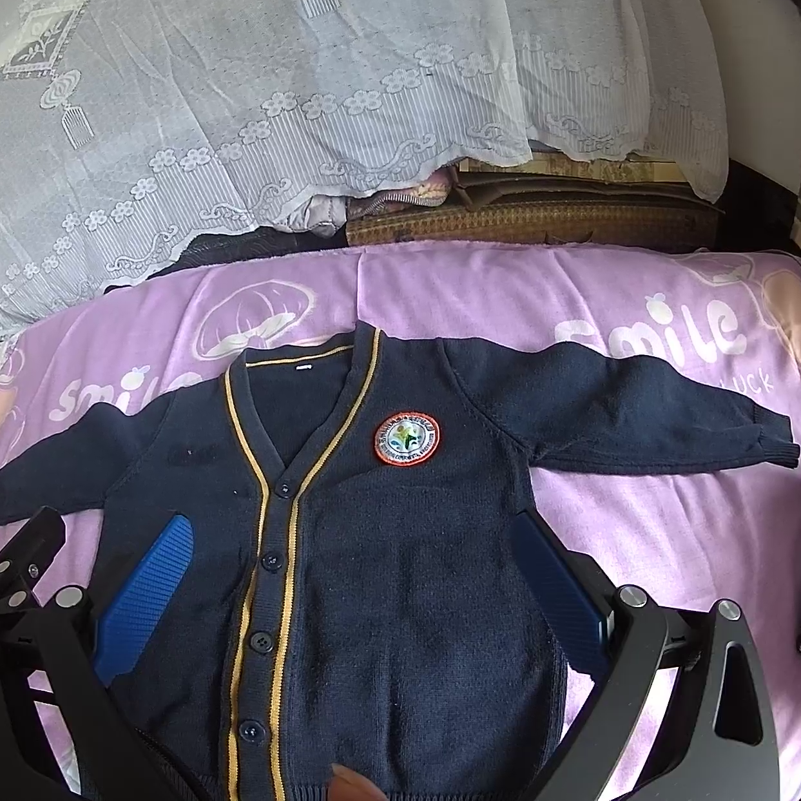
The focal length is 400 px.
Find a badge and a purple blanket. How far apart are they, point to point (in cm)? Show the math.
Badge: at (409, 435), depth ≈ 30.1 cm
Purple blanket: at (606, 517), depth ≈ 22.3 cm
Offset in the image plane ≈ 14.0 cm
Depth offset = 30.1 - 22.3 = 7.8 cm
Distance = √(offset in the image plane² + depth offset²) = √(14.0² + 7.8²) = 16.0 cm
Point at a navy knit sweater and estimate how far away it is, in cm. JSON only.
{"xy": [352, 613], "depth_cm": 21.1}
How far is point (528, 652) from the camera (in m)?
0.177
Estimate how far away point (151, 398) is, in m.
0.416
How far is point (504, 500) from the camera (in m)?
0.246
